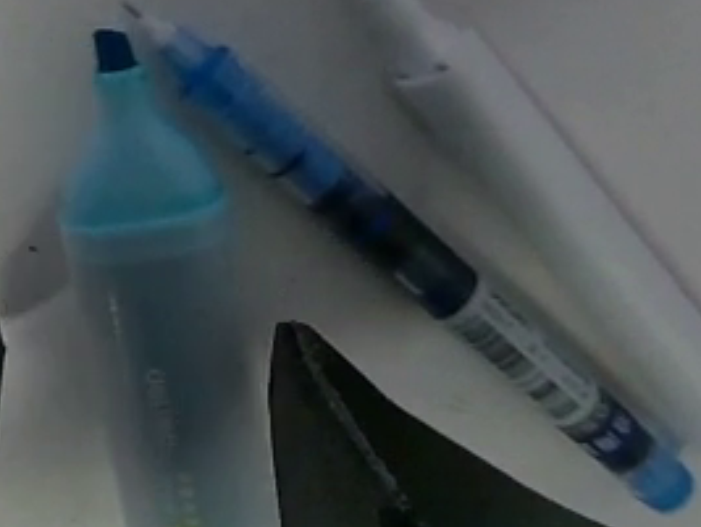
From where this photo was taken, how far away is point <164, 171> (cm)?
~13.5 cm
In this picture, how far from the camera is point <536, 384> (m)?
~0.167 m
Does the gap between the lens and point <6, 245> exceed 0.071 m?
Yes
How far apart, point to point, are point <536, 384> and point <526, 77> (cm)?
~4.8 cm
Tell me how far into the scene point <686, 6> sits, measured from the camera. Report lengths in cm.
~14.9 cm
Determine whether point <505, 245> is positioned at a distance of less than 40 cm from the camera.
Yes
